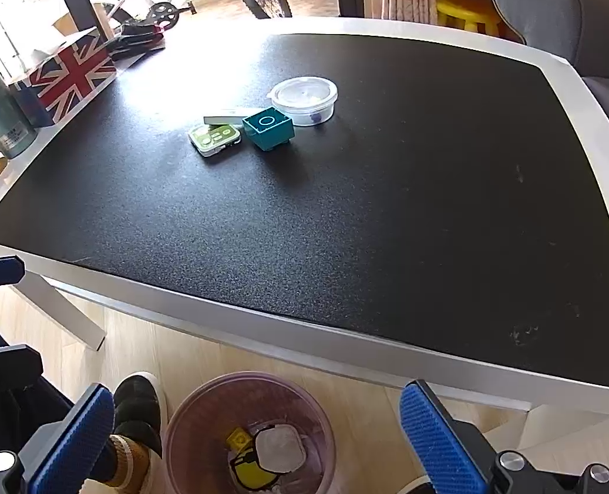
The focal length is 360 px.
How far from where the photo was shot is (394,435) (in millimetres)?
541

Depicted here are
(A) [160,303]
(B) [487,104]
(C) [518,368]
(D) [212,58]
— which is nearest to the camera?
(C) [518,368]

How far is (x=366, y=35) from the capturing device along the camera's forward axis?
456 mm

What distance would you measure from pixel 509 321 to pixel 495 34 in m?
1.484

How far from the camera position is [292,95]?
31.7cm

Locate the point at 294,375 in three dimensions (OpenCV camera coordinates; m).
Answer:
(-0.015, 0.233, 0.626)

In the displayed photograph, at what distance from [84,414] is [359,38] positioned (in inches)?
20.78

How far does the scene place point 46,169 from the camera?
1.144 ft

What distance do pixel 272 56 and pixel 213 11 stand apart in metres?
2.271

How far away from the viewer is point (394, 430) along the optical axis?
0.547 meters

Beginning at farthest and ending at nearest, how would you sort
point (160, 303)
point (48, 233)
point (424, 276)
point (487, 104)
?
1. point (487, 104)
2. point (48, 233)
3. point (160, 303)
4. point (424, 276)

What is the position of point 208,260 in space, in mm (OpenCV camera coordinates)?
(-63, 8, 232)

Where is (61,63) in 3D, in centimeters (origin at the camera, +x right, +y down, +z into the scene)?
(-34.9, -29.6, 40.5)

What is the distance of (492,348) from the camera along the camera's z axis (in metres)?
0.177

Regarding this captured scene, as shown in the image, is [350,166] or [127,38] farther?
[127,38]

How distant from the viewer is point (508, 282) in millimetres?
201

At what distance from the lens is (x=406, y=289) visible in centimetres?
20.4

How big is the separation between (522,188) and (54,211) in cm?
41.8

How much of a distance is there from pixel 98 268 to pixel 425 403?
24.1 cm

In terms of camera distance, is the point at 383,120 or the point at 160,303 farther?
the point at 383,120

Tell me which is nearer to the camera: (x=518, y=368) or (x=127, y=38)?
(x=518, y=368)

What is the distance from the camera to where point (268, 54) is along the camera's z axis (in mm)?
437

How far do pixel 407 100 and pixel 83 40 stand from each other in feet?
1.612
